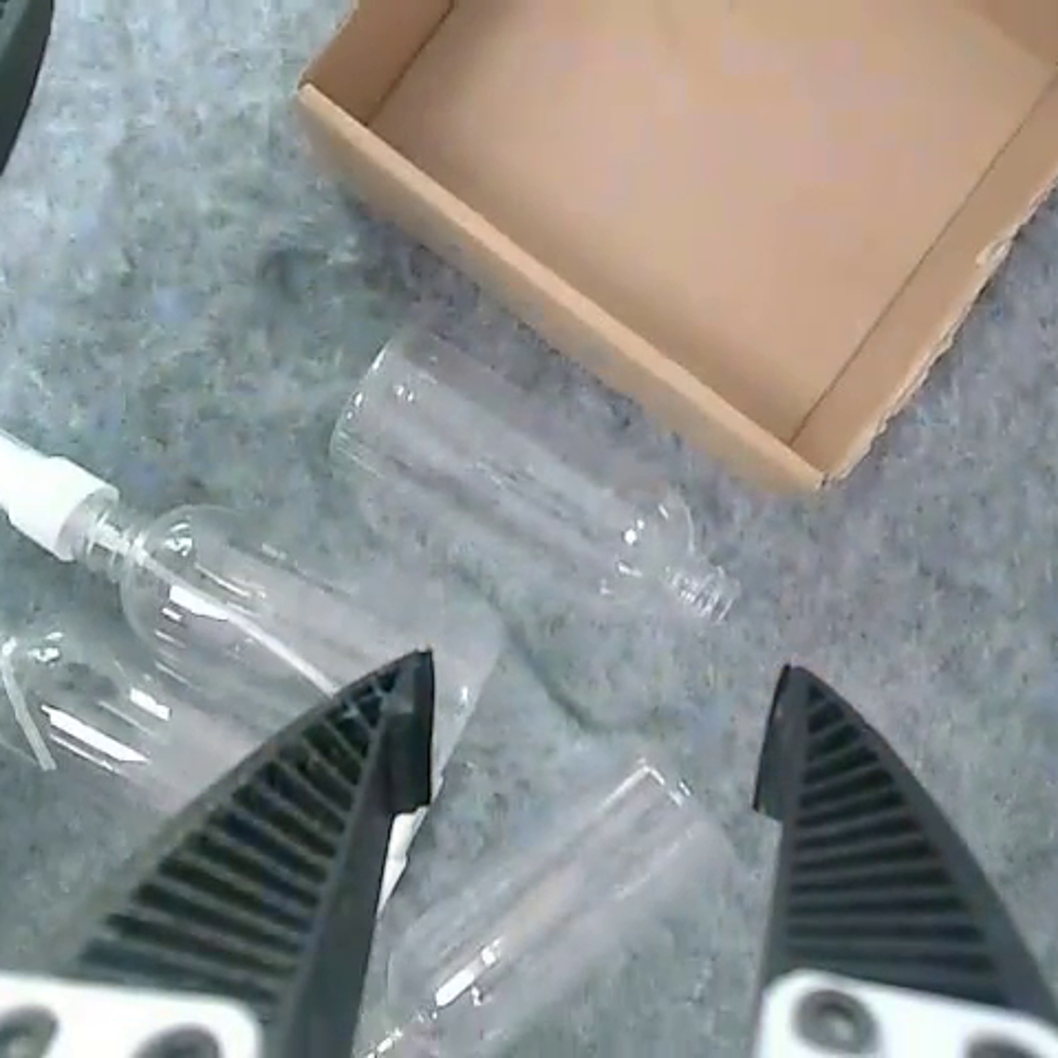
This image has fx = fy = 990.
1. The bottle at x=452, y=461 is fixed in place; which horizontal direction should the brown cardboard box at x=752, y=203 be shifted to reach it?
Left.
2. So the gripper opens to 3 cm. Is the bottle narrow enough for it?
No.
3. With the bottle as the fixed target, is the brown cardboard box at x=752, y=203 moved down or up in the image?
Down.
